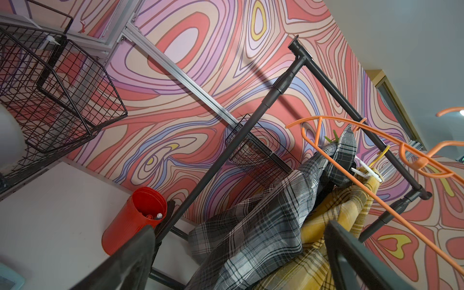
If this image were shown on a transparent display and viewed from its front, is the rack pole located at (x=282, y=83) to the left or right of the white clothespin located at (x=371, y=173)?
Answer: Left.
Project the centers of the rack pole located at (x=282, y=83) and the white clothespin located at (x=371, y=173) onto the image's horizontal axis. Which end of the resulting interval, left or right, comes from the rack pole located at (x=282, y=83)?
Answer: Left.
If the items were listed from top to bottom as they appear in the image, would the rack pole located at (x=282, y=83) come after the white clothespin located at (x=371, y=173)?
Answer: No.
